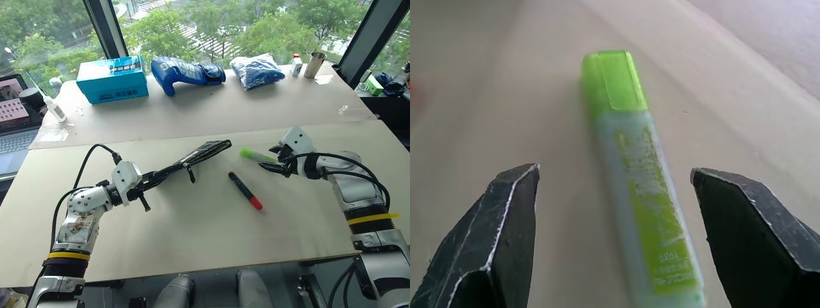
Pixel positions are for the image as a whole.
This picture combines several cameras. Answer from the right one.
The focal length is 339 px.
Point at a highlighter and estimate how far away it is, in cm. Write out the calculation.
Pixel: (642, 190)
Edges: (609, 190), (669, 176)
Size in pixels = √((669 - 609)² + (190 - 176)²) = 62 px
True size ≈ 2.3 cm
Distance from the camera = focal length × true size / size in pixels = 339 × 2.3 / 62 = 12.6 cm
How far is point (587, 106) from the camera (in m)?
0.150
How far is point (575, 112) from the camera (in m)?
0.148
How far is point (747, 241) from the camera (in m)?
0.071
